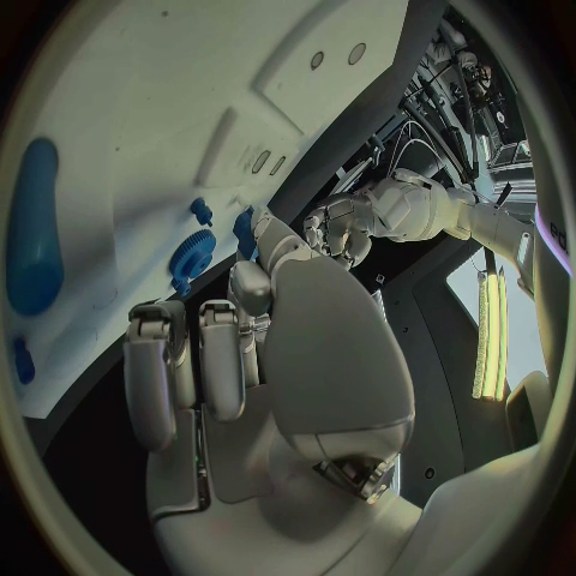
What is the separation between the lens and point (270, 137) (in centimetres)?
11.4

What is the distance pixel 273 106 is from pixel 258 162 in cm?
4.7

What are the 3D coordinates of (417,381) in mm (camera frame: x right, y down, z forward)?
(1336, 747, 1191)

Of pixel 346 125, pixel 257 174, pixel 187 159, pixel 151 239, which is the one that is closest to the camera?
pixel 187 159

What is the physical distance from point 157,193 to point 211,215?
0.05 metres

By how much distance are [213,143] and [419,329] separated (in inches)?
89.89

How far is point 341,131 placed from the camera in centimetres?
22.0

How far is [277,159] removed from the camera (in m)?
0.15

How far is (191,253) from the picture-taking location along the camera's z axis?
0.15 metres

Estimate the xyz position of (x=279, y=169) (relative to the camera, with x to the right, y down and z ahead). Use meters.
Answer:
(-0.005, -0.112, 0.172)

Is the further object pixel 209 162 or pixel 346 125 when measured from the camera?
pixel 346 125

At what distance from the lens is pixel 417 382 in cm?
118.3

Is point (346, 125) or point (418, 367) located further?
point (418, 367)

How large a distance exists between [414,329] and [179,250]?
2.29 metres

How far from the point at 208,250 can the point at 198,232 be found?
0.082 feet

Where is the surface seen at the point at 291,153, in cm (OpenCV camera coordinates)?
(0.8, -12.2, 15.9)

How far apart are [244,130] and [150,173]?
6.3cm

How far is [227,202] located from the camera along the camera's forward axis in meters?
0.16

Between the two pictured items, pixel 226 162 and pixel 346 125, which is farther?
pixel 346 125

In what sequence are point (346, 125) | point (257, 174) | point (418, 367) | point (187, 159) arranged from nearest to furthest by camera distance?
1. point (187, 159)
2. point (257, 174)
3. point (346, 125)
4. point (418, 367)

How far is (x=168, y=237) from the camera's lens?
0.12m

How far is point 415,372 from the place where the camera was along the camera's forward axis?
1.26 m

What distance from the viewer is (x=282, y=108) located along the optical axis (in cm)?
9.2
